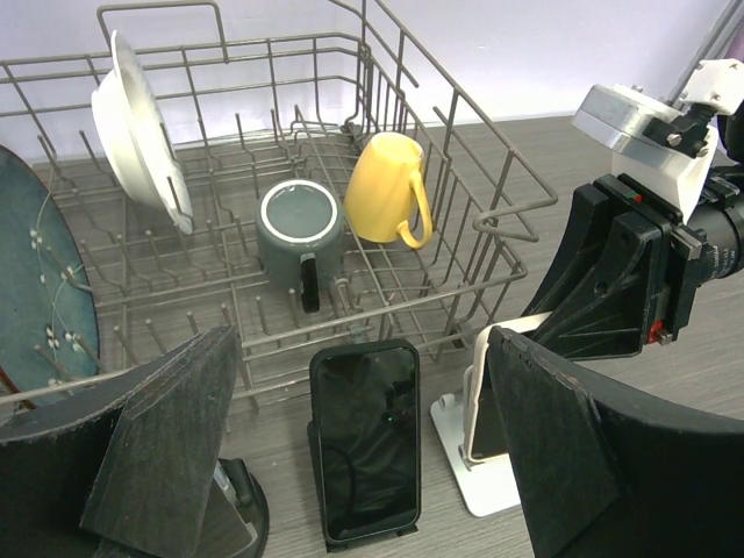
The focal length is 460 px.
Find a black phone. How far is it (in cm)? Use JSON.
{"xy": [365, 427], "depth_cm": 31.1}
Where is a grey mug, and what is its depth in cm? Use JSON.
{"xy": [300, 214], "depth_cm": 42.9}
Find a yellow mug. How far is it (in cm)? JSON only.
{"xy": [386, 186], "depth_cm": 47.3}
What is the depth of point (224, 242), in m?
0.545
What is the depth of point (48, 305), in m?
0.385
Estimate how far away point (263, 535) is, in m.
0.365
